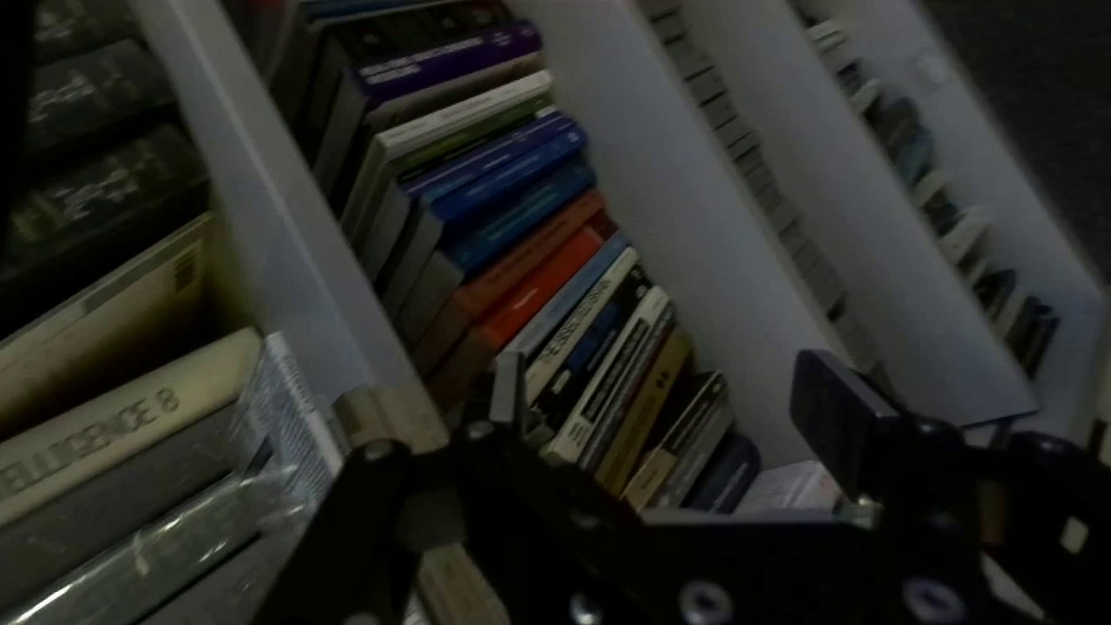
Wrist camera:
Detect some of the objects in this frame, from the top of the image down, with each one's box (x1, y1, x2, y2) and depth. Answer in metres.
1. white bookshelf: [135, 0, 1106, 467], 0.598 m
2. black book: [26, 40, 174, 174], 0.348 m
3. white book: [340, 70, 552, 249], 0.549 m
4. white book: [850, 79, 881, 115], 1.018 m
5. black book: [875, 98, 920, 159], 0.991 m
6. blue book: [368, 115, 586, 318], 0.526 m
7. black book: [0, 126, 207, 336], 0.326 m
8. blue book: [896, 128, 934, 188], 0.979 m
9. blue book: [395, 158, 595, 345], 0.530 m
10. white book: [911, 169, 948, 209], 1.011 m
11. white book: [940, 207, 990, 265], 0.996 m
12. white book: [0, 214, 212, 430], 0.380 m
13. blue book: [503, 232, 630, 362], 0.542 m
14. white book: [525, 247, 639, 405], 0.546 m
15. white book: [542, 286, 670, 463], 0.517 m
16. black book: [1021, 316, 1060, 378], 0.970 m
17. white book: [0, 328, 260, 525], 0.331 m
18. blue book: [681, 431, 761, 514], 0.610 m

